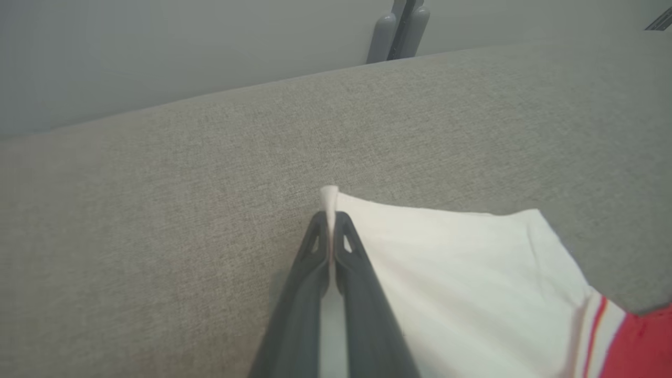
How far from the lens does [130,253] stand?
0.109 metres

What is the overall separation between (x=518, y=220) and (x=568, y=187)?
5.6 cm

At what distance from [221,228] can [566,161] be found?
227 mm

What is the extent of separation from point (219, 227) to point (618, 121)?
333mm

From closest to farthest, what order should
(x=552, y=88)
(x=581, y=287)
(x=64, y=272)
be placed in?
(x=64, y=272) → (x=581, y=287) → (x=552, y=88)

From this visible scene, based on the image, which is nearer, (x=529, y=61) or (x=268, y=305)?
(x=268, y=305)

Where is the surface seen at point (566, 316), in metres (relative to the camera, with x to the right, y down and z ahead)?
(0.115, 0.058, 0.122)

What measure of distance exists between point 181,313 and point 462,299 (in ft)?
0.403

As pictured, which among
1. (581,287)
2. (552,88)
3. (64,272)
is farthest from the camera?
(552,88)

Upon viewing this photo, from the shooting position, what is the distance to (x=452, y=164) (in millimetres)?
157

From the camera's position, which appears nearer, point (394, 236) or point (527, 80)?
point (394, 236)

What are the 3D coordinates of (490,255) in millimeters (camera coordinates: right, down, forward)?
(81, 29, 132)

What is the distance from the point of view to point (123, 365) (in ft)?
0.299

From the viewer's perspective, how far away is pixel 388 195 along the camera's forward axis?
0.140m

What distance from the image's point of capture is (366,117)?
0.555 feet

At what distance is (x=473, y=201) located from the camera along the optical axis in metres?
0.146

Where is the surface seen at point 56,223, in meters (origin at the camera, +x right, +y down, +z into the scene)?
(-0.127, 0.010, 0.111)

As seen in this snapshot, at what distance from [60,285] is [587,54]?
0.487 m

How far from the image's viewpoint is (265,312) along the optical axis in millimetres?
106

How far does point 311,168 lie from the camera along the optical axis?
5.60 inches

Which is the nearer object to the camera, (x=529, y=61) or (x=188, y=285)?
(x=188, y=285)

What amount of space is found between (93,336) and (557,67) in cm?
39.7

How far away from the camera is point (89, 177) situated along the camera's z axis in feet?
0.409
